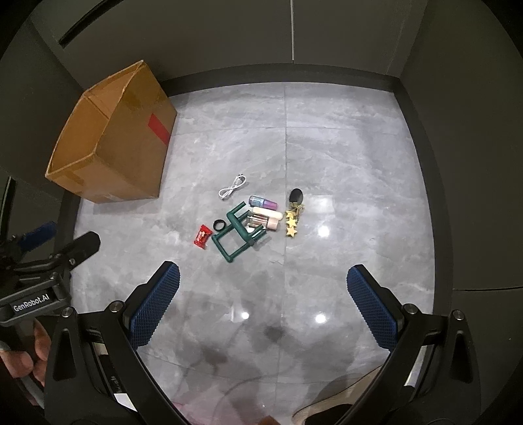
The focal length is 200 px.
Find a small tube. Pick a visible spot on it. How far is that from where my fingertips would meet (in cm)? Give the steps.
Where the fingertips would meet: at (262, 264), depth ≈ 12.9 cm
Small tube: at (257, 210), depth ≈ 39.7 cm
Ahead = object depth − fingertip depth = 39.7 − 12.9 = 26.8 cm
Right of the fingertips ≈ -0.9 cm
Down from the fingertips ≈ -3.4 cm
Distance = √(ahead² + right² + down²) = √(26.8² + (-0.9)² + (-3.4)²) = 27.0 cm
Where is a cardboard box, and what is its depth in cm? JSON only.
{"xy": [109, 151], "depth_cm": 28.1}
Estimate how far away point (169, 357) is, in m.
0.264
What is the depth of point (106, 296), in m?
0.325
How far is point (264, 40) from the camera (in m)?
0.325
